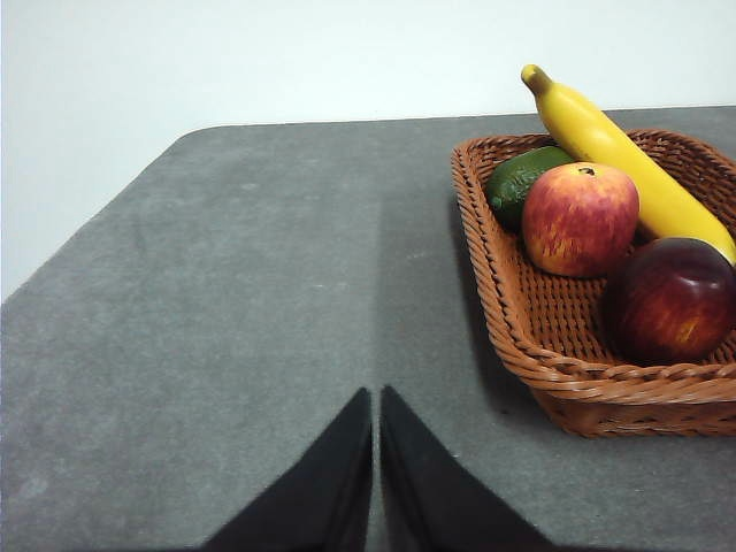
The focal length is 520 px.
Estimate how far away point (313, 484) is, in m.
0.08
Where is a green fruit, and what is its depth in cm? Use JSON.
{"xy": [519, 182], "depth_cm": 37.6}
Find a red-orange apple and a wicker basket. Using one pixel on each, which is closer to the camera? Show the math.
Red-orange apple: pixel (577, 219), depth ≈ 31.2 cm
Wicker basket: pixel (575, 384), depth ≈ 20.5 cm
Compare the depths: 20.5 < 31.2
Answer: wicker basket
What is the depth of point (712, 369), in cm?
19.9
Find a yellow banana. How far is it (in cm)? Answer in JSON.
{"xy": [622, 154], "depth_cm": 37.0}
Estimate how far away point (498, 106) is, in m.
0.69
